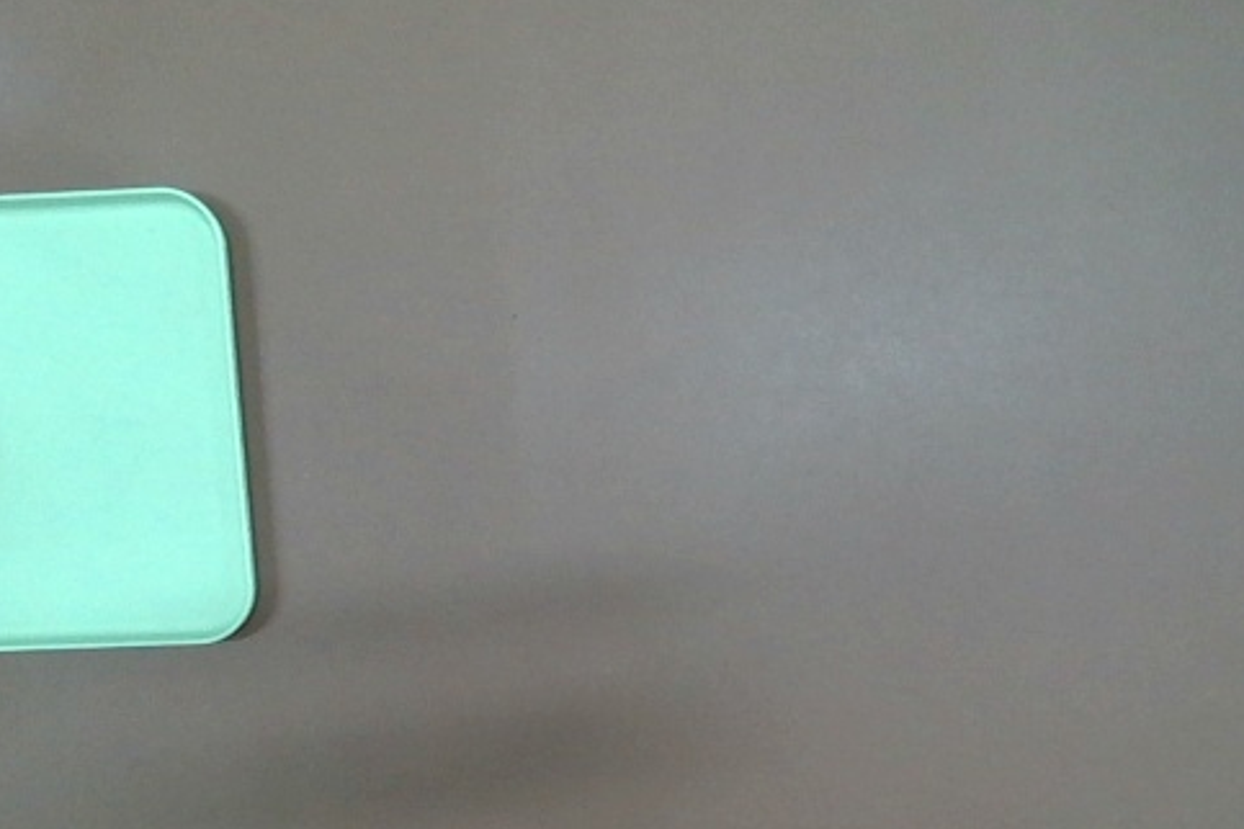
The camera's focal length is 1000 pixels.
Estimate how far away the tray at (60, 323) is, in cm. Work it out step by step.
True span ≈ 26.6 cm
Edges: (37, 198), (54, 648)
Span in pixels = √((54 − 37)² + (648 − 198)²) = 450 px
Distance from the camera = focal length × true span / span in pixels = 1000 × 26.6 / 450 = 59.1 cm
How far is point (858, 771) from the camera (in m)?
0.60
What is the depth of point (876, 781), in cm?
60.3
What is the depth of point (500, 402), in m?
0.58
